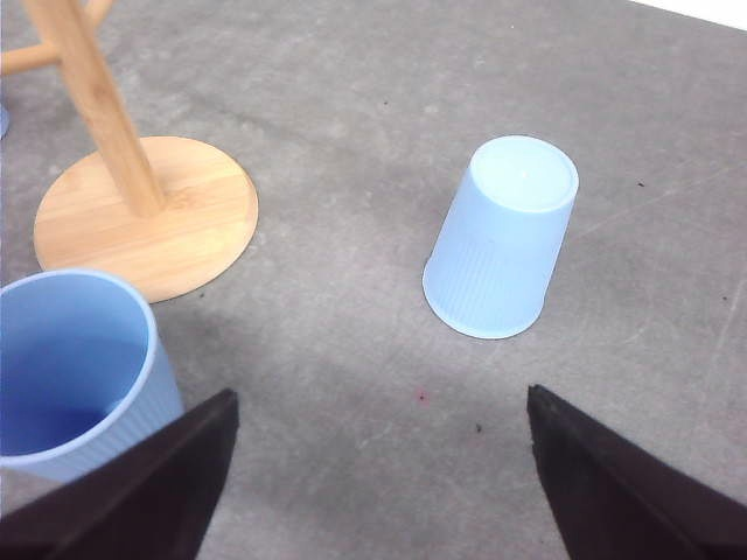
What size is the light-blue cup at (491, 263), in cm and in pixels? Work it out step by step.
True size ~ 12.5 cm
Opposite edges: (468, 333), (533, 137)
Size in the image = sqrt((533 - 468)**2 + (333 - 137)**2) = 206 px
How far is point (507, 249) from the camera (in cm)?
28.1
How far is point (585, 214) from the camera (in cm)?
40.7
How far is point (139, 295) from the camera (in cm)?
22.3
